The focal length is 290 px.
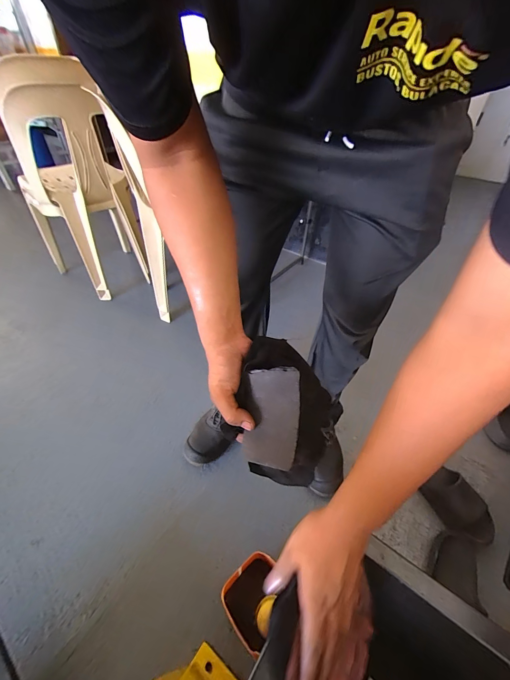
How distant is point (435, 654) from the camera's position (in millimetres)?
337

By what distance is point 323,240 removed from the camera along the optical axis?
60.70 inches

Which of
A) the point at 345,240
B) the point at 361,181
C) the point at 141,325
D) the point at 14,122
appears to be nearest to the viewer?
the point at 361,181

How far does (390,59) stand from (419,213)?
24.3 centimetres

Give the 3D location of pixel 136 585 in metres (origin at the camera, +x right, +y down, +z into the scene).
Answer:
(-0.262, 0.541, 0.641)

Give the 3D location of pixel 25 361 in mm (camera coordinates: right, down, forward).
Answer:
(-911, 86, 1156)

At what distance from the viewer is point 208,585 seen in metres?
0.635

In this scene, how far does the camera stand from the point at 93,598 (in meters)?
0.624

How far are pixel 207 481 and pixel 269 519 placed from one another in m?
0.189

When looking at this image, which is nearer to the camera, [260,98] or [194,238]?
[194,238]

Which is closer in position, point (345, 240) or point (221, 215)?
point (221, 215)

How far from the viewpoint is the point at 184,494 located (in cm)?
76.8

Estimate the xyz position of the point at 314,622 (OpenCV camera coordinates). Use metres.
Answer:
(0.062, 0.293, 0.302)

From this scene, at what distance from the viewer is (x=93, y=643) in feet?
1.892

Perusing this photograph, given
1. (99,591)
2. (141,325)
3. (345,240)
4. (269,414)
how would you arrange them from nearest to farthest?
(269,414)
(345,240)
(99,591)
(141,325)

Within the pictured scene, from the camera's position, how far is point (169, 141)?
12.44 inches

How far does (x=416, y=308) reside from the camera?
936 millimetres

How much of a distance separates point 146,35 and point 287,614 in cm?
54.5

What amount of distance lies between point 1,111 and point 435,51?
120.6cm

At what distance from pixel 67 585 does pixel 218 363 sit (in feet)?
2.236

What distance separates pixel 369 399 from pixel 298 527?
706mm

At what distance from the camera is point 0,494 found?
30.94 inches

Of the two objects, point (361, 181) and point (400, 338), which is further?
point (400, 338)
